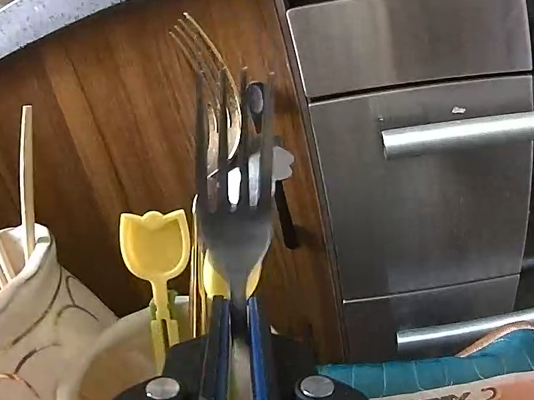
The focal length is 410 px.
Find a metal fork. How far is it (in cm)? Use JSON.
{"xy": [237, 231], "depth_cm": 13.1}
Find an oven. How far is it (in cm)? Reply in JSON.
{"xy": [525, 165], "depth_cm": 30.0}
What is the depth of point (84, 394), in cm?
12.7
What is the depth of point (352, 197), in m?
0.352
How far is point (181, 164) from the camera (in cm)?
36.7
